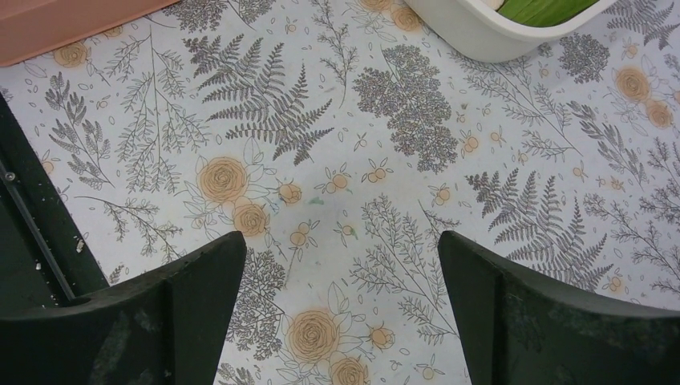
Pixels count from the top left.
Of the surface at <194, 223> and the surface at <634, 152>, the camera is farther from the surface at <634, 152>.
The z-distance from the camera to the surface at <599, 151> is 13.5 inches.
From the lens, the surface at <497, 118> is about 13.2 inches away.
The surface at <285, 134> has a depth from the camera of 12.0 inches.
